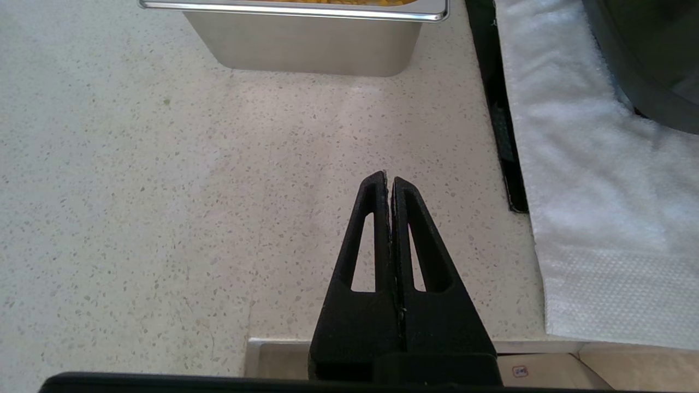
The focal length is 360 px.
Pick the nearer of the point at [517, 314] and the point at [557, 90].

the point at [517, 314]

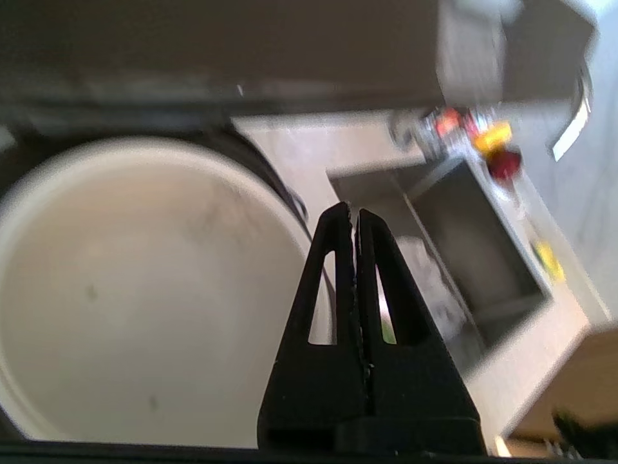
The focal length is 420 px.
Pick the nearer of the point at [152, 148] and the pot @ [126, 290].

the point at [152, 148]

